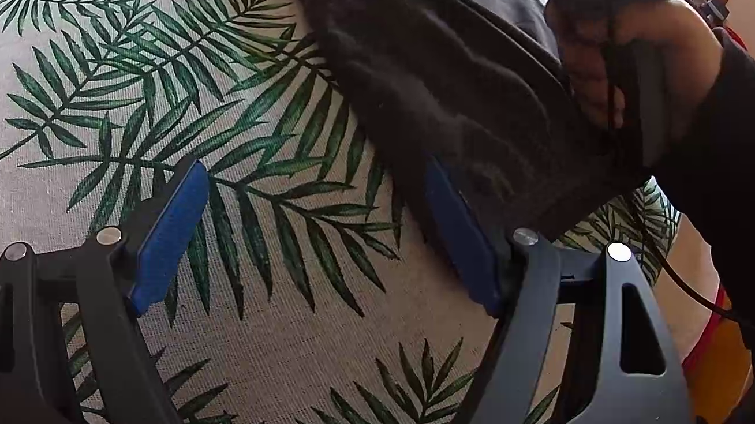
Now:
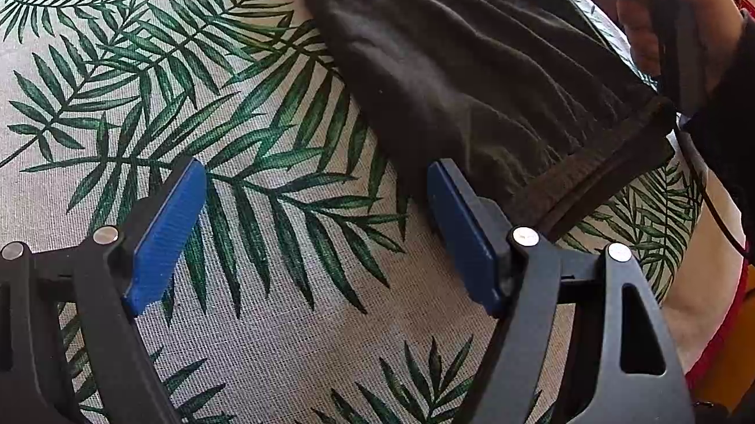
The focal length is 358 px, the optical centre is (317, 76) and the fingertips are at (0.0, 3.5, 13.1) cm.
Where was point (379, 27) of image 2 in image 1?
[378, 46]
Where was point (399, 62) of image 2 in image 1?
[397, 79]
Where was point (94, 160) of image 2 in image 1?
[97, 159]
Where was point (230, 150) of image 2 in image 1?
[234, 156]
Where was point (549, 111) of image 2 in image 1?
[536, 133]
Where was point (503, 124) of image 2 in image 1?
[493, 143]
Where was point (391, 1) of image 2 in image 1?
[390, 21]
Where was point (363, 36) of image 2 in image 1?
[363, 54]
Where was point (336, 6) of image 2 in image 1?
[336, 24]
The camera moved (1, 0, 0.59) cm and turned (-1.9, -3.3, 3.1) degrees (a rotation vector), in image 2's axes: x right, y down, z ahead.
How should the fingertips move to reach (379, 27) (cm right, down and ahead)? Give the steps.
In image 1: (378, 46)
Lens distortion: small
Corrected for the turn = (378, 46) rotated by (1.9, 3.3, -3.1) degrees = (398, 30)
Disparity in x = 398 − 379 = 19 px
Pixels from centre = 398 − 317 = 81 px
Depth = (focal length × move right − pixels from centre × move ahead) ÷ disparity = (358 × 1 − 81 × 0.59) ÷ 19 = (358 − 47.79) ÷ 19 = 310.21 ÷ 19 = 16.3 cm
Right of the camera = (x − centre x) × depth ÷ focal length = (379 − 317) × 16.3 ÷ 358 = 2.8 cm
Down from the camera = (y − centre y) × depth ÷ focal length = (27 − 76) × 16.3 ÷ 358 = -2.2 cm
From the fingertips = (right, down, depth) − fingertips = (2.8, -2.2, 16.3) − (0.0, 3.5, 13.1) = (2.8, -5.7, 3.2) cm
Would the fingertips close on that exact spot? no
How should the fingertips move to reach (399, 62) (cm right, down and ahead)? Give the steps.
In image 1: (397, 79)
Lens distortion: small
Corrected for the turn = (397, 79) rotated by (1.9, 3.3, -3.1) degrees = (419, 62)
Disparity in x = 419 − 399 = 20 px
Pixels from centre = 419 − 317 = 102 px
Depth = (focal length × move right − pixels from centre × move ahead) ÷ disparity = (358 × 1 − 102 × 0.59) ÷ 20 = (358 − 60.18) ÷ 20 = 297.82 ÷ 20 = 14.9 cm
Right of the camera = (x − centre x) × depth ÷ focal length = (399 − 317) × 14.9 ÷ 358 = 3.4 cm
Down from the camera = (y − centre y) × depth ÷ focal length = (62 − 76) × 14.9 ÷ 358 = -0.6 cm
From the fingertips = (right, down, depth) − fingertips = (3.4, -0.6, 14.9) − (0.0, 3.5, 13.1) = (3.4, -4.1, 1.8) cm
Would the fingertips close on that exact spot? no
